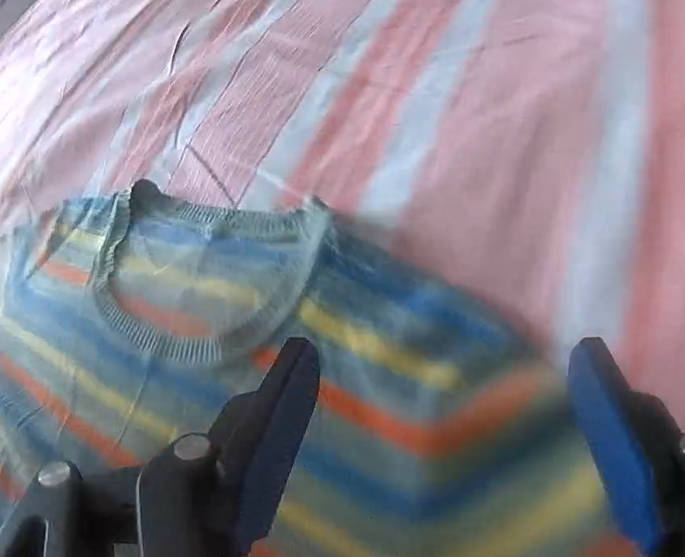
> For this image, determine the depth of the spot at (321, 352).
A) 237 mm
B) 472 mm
A)
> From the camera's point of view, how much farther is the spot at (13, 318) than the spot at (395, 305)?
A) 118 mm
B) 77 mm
A)
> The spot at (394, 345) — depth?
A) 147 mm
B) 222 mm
B)
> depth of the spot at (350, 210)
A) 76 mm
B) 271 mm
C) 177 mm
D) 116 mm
B)
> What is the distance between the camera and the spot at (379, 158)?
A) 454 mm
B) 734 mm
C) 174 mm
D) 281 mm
D)
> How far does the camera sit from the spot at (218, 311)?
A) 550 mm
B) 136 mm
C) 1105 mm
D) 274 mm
D)
